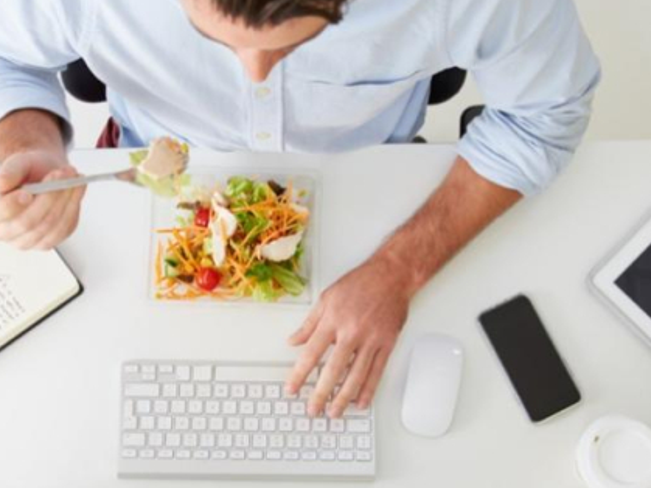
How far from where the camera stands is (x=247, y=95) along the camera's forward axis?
1140 mm

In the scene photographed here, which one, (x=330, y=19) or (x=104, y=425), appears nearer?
(x=330, y=19)

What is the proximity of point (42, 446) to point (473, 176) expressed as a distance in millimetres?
598

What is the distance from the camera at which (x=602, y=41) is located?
2.13 m

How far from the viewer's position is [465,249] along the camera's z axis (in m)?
1.19

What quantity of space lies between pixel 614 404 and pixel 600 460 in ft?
0.28

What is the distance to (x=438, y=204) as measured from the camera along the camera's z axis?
3.82ft

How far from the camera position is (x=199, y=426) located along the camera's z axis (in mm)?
1090

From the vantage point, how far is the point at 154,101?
3.92ft

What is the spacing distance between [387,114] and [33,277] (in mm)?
514

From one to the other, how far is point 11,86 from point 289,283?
405 mm

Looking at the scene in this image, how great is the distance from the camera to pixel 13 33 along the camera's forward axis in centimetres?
104

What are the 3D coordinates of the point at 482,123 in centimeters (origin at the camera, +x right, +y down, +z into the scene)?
(19, -15, 119)

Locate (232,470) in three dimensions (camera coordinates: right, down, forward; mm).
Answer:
(-106, 257, 1082)

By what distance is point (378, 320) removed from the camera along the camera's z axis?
1119 millimetres

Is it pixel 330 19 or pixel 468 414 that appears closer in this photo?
pixel 330 19

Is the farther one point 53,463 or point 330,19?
point 53,463

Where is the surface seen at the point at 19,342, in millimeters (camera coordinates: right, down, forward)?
(-363, 118, 1105)

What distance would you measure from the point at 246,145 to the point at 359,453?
0.44 meters

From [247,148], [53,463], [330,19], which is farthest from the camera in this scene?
[247,148]

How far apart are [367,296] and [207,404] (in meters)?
0.22

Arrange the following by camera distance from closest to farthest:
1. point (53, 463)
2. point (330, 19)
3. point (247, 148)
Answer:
point (330, 19)
point (53, 463)
point (247, 148)

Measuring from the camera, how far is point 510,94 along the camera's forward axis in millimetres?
1104
